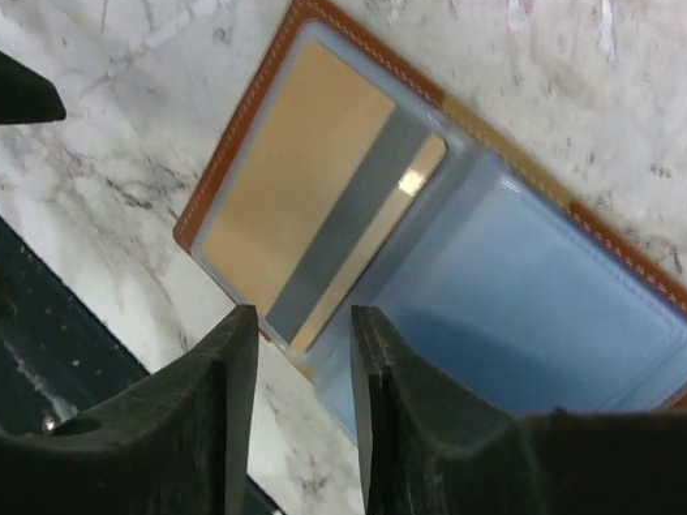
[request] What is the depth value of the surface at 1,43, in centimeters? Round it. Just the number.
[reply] 27
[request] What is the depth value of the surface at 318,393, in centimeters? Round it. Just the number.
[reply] 19
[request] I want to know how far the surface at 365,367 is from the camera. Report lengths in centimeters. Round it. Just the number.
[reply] 10
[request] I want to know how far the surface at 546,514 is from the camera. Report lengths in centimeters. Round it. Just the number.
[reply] 3
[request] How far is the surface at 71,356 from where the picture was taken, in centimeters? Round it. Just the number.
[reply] 28
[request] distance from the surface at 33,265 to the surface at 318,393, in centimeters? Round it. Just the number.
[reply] 19
